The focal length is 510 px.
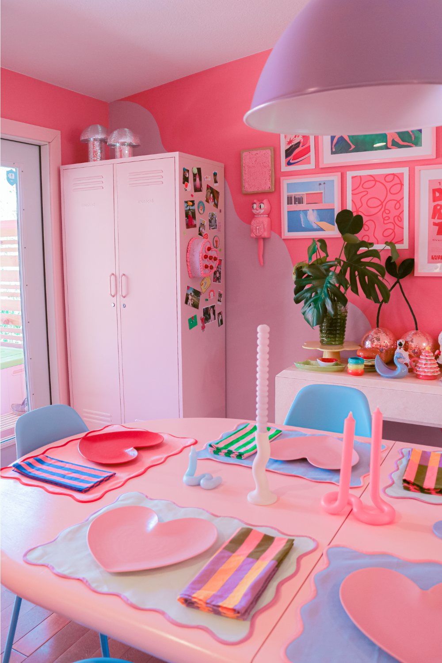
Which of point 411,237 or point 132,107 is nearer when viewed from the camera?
point 411,237

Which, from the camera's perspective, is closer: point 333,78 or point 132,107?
point 333,78

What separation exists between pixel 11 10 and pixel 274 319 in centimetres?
215

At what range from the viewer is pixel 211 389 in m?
3.38

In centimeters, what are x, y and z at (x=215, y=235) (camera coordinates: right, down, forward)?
(-4, -61, 328)

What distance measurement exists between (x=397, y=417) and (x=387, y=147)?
148cm

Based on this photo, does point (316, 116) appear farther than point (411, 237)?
No

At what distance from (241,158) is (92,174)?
0.94 metres

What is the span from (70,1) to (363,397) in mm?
2230

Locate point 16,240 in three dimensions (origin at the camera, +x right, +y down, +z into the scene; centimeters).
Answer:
(-129, -57, 324)

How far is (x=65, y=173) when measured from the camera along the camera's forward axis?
331 cm

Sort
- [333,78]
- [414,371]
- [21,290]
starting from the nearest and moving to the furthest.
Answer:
[333,78] → [414,371] → [21,290]

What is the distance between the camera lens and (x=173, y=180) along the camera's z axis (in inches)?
116

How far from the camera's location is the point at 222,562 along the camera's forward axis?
3.29 feet

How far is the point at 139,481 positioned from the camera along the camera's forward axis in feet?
4.67

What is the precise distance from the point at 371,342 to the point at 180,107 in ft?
6.50

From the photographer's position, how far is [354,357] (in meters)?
2.71

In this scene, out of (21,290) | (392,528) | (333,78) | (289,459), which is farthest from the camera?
(21,290)

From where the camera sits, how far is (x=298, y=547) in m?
1.08

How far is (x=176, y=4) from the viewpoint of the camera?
2.51m

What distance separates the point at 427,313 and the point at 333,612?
88.8 inches

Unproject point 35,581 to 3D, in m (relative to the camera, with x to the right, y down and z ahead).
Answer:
(-0.36, 0.48, 0.99)

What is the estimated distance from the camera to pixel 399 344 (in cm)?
274
